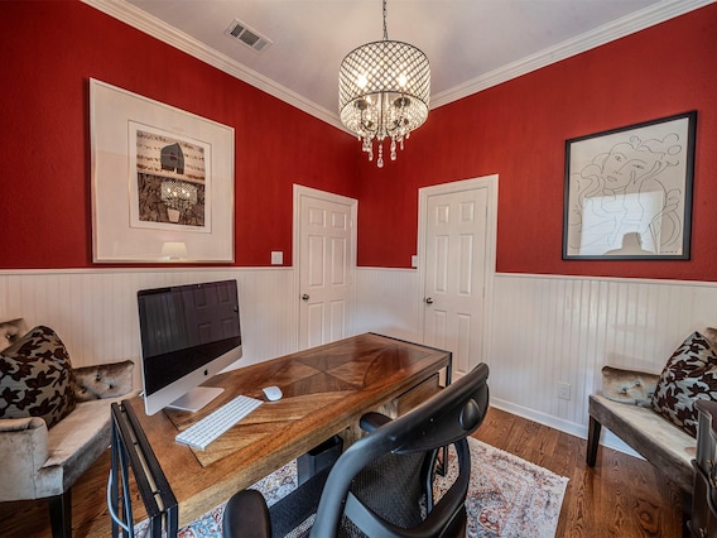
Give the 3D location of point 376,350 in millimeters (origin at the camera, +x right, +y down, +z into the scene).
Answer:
(112, 498, 1796)

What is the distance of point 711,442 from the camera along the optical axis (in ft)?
2.90

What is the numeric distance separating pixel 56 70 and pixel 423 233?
2.99 m

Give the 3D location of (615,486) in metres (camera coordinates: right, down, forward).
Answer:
(1.48, 1.25, 1.69)

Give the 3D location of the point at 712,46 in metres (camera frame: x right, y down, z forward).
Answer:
(2.13, -1.34, 1.76)

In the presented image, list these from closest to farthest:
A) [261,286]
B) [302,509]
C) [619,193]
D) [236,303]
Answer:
[302,509] < [236,303] < [619,193] < [261,286]

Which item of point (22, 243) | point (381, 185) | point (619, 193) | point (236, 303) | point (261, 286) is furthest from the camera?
point (381, 185)

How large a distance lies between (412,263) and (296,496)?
8.28ft

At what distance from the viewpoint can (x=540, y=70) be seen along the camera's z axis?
94.0 inches

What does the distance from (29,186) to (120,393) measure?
133 centimetres

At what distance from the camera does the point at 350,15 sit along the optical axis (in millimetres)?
2000

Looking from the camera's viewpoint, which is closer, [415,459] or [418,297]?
[415,459]

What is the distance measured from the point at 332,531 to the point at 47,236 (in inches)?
92.2

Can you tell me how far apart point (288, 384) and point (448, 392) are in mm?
933

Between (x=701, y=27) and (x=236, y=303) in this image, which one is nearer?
(x=236, y=303)

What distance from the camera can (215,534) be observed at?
1379 millimetres

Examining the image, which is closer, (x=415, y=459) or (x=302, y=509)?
(x=415, y=459)

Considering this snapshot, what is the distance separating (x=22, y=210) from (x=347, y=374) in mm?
2109

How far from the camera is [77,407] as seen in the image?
5.29 ft

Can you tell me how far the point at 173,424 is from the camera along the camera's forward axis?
0.97 metres

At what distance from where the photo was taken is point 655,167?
1926 mm

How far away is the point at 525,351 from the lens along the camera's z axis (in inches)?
97.9

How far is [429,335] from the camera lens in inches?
122
